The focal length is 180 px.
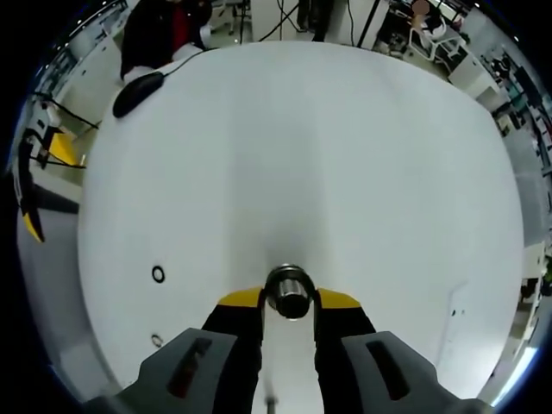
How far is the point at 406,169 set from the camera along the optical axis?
0.587ft

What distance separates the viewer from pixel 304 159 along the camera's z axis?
6.94 inches

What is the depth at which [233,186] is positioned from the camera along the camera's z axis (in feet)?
0.56

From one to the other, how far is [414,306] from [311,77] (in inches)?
12.55

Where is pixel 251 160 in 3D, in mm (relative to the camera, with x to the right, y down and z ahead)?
(-31, -50, 174)

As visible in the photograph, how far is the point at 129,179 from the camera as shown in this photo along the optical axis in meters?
0.17

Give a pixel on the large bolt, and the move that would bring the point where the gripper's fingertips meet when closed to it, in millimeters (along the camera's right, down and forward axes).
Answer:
[289, 292], offset (0, -17, -32)

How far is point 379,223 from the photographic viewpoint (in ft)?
0.55

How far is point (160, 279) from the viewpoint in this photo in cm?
15.1

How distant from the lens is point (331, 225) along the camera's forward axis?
165mm

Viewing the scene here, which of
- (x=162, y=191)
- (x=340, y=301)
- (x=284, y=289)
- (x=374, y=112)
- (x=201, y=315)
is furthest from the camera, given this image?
(x=374, y=112)

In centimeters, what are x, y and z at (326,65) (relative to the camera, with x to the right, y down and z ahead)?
(6.6, -21.9, 20.6)

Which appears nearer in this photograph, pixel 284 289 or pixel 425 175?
pixel 284 289

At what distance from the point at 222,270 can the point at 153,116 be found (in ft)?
0.75

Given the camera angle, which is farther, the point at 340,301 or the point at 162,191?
the point at 162,191

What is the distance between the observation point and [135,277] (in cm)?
14.9

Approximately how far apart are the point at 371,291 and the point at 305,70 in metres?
0.29

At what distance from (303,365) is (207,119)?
29.2 cm
